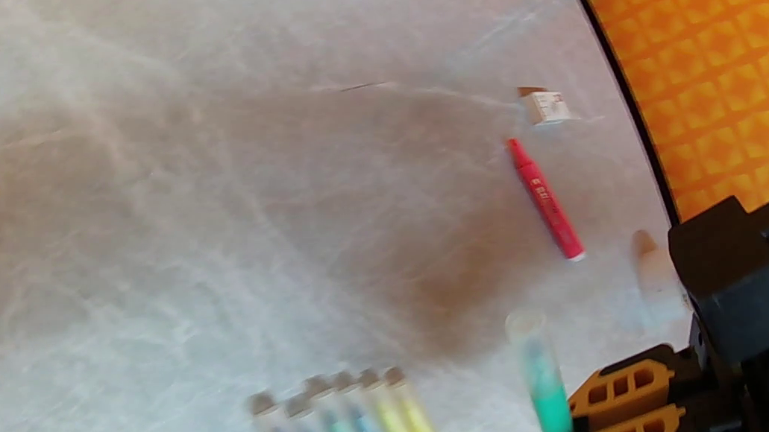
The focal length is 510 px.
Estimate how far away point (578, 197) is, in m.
0.490
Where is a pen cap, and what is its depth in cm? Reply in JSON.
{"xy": [417, 421], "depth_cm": 27.3}
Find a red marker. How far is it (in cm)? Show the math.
Position in the image: (529, 174)
Opposite edges: (510, 139), (578, 260)
Size in pixels = sqrt((578 - 510)**2 + (260 - 139)**2) = 139 px
Actual size ~ 12.0 cm
Depth = focal length * actual size / size in pixels = 510 * 12.0 / 139 = 44.0 cm
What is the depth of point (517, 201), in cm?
41.4
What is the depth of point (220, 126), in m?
0.251
